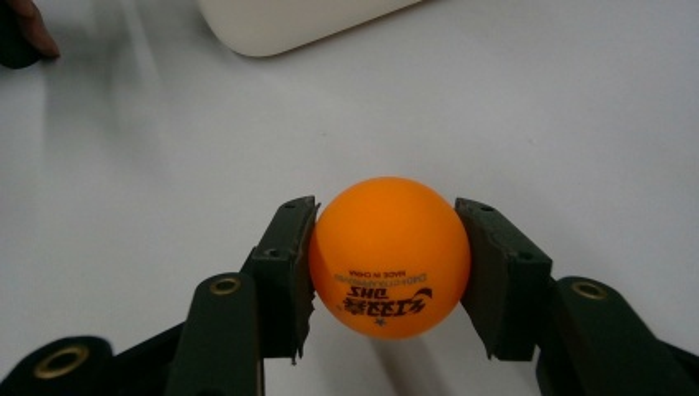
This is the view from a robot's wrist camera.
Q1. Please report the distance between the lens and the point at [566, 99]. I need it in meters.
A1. ~0.192 m

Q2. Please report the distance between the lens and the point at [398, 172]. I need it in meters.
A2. ~0.174 m

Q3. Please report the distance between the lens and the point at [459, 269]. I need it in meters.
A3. ~0.068 m

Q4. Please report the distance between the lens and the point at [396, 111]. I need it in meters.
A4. ~0.196 m

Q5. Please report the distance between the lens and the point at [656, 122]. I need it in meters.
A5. ~0.179 m

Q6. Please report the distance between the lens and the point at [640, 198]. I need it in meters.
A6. ~0.156 m

